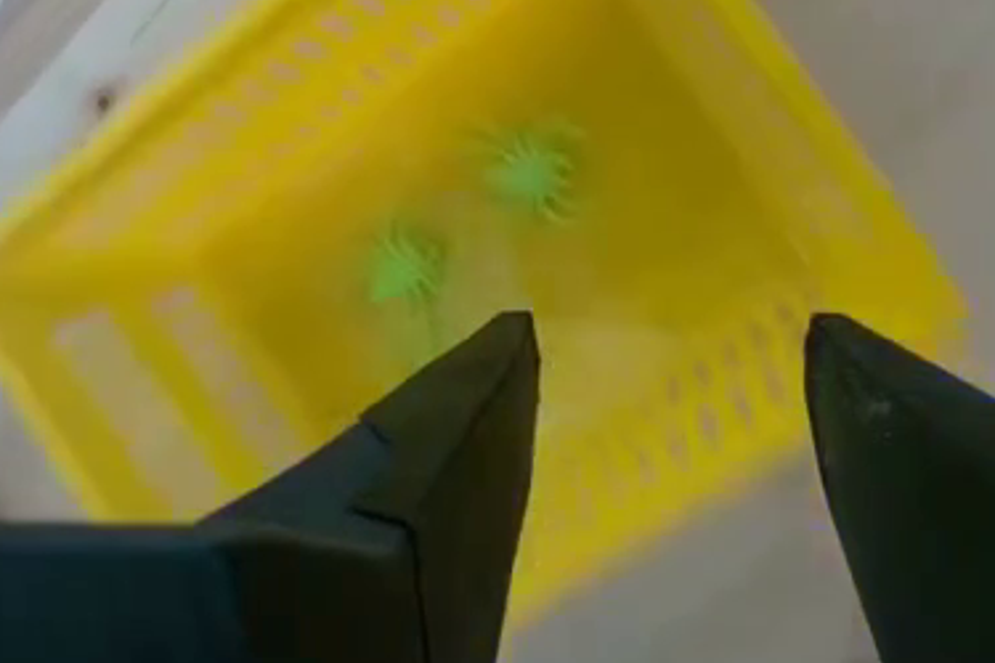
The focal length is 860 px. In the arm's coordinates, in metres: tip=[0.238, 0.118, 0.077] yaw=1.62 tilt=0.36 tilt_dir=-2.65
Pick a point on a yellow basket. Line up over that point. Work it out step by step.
Yellow basket: pixel (282, 176)
Spot straight below the gripper: (710, 282)
Gap right in the image ≈ -0.100 m
Gap up in the image ≈ 0.025 m
Image right, in the arm's axes = (cos(yaw), sin(yaw)) = (cos(1.62), sin(1.62)) = (-0.049, 0.999)
Image up, in the arm's axes = (-sin(yaw), cos(yaw)) = (-0.999, -0.049)
Move = gap right × image right + gap up × image up = -0.100 × (-0.049, 0.999) + 0.025 × (-0.999, -0.049) = (-0.020, -0.101) m
New position = tip + move = (0.238, 0.118) + (-0.020, -0.101) = (0.218, 0.017) m
Distance to move = √((-0.020)² + (-0.101)²) = 0.103 m
Lined up to begin with (within 0.02 m)? 0.103 ≥ 0.02, so no
